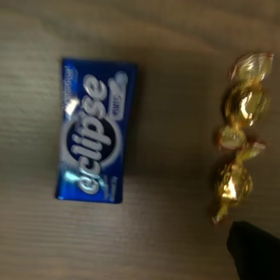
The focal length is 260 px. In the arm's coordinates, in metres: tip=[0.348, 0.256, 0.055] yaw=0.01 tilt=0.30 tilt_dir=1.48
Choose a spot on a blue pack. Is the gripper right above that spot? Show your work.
Blue pack: at (96, 140)
Spot straight below the gripper: (111, 184)
Gap right in the picture ~ -0.009 m
Gap up in the picture ~ 0.024 m
Picture right, in the arm's axes = (cos(yaw), sin(yaw)) = (cos(0.01), sin(0.01)) = (1.000, 0.010)
Picture up, in the arm's axes = (-sin(yaw), cos(yaw)) = (-0.010, 1.000)
Move = gap right * picture right + gap up * picture up = -0.009 * (1.000, 0.010) + 0.024 * (-0.010, 1.000) = (-0.009, 0.024) m
Goal = tip + move = (0.348, 0.256) + (-0.009, 0.024) = (0.339, 0.280) m
Length of the move = sqrt((-0.009)**2 + 0.024**2) = 0.026 m
Lined up (within 0.02 m)? 0.026 >= 0.02, so no
